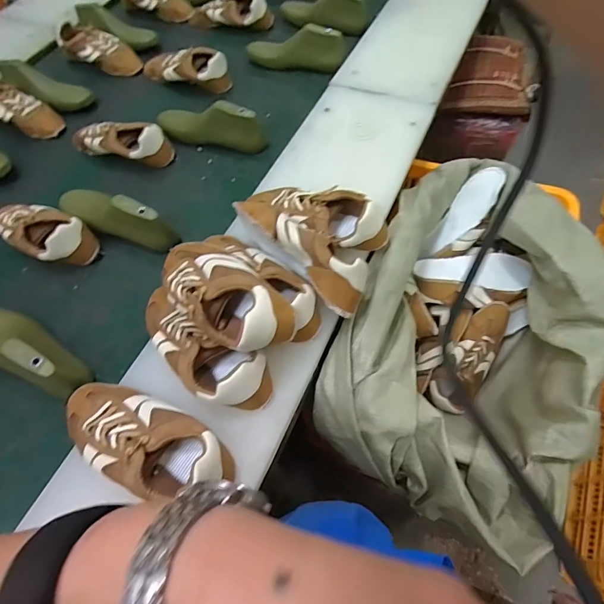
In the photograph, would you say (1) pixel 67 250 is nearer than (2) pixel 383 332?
No

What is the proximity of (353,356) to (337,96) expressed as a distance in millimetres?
608

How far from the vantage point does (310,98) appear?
94.6 centimetres

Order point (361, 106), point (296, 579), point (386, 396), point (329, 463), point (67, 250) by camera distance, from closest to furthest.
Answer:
point (296, 579) → point (386, 396) → point (67, 250) → point (361, 106) → point (329, 463)

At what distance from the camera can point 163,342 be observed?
1.766 feet

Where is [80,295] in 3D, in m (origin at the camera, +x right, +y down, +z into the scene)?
(-0.402, -0.012, 0.710)

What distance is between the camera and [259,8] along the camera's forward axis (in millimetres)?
1089

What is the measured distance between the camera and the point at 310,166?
0.765 meters

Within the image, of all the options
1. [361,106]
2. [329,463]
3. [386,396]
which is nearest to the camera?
[386,396]

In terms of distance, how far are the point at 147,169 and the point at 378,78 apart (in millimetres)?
564

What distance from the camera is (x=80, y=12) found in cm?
109.0

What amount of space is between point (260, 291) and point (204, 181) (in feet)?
1.509

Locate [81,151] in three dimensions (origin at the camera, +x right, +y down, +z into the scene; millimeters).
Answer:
(-504, -343, 896)

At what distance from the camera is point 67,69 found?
111.5 cm

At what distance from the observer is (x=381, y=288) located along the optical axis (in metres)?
0.600

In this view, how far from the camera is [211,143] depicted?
0.865 meters

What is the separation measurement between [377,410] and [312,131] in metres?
0.579

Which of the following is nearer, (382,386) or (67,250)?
(382,386)

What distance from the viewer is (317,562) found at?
0.354ft

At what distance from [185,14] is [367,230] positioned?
1039mm

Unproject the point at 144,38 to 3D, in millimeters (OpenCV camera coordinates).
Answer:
(-435, -730, 1084)

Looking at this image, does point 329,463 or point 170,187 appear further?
point 329,463

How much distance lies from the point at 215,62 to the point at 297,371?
0.799 metres
